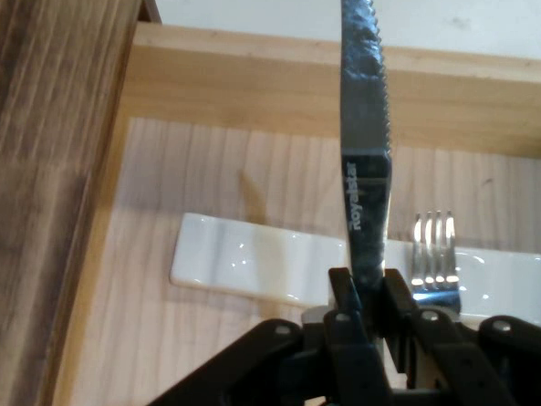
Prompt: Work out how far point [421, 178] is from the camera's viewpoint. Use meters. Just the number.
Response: 0.371

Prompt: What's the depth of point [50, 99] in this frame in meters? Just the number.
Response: 0.272

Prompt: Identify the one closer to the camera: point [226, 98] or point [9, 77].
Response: point [9, 77]

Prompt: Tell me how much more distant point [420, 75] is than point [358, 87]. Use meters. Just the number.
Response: 0.147

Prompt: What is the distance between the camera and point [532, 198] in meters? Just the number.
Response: 0.364

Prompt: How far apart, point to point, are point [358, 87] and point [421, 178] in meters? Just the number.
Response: 0.225

